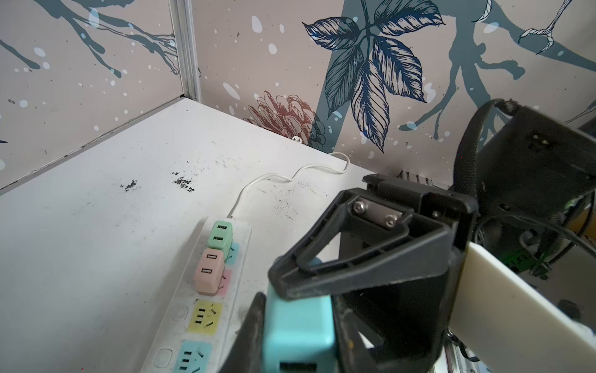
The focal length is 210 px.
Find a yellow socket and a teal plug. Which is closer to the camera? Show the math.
Yellow socket: pixel (201, 318), depth ≈ 26.3 cm
Teal plug: pixel (300, 329), depth ≈ 6.7 cm
Compare the depths: 6.7 < 26.3
Closer to the camera: teal plug
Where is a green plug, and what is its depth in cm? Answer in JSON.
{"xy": [220, 235], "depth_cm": 29.4}
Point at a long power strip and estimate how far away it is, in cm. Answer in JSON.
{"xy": [180, 311], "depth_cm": 26.3}
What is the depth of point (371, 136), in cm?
60.3
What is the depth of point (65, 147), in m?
0.44
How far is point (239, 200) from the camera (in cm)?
42.9
